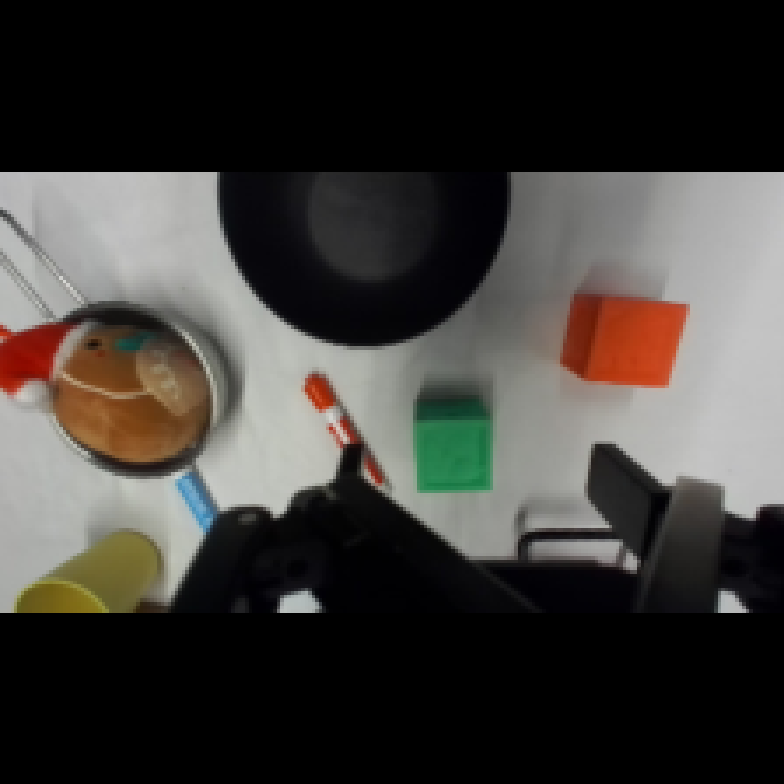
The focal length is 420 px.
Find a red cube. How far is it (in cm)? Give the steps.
Location: (624, 337)
Opposite edges: (616, 382), (630, 299)
Span in the image = √((630 − 616)² + (382 − 299)²) = 84 px
Actual span ≈ 5.3 cm
Depth = focal length × actual span / span in the image = 420 × 5.3 / 84 = 26.5 cm
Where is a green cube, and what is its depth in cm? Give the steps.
Location: (453, 439)
Opposite edges: (418, 446), (491, 446)
Span in the image = 491 − 418 = 73 px
Actual span ≈ 5.1 cm
Depth = focal length × actual span / span in the image = 420 × 5.1 / 73 = 29.3 cm
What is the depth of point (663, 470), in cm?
34.7
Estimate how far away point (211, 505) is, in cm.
37.0
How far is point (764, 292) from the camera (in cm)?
30.8
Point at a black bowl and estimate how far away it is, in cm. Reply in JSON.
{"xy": [365, 246], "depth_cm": 31.3}
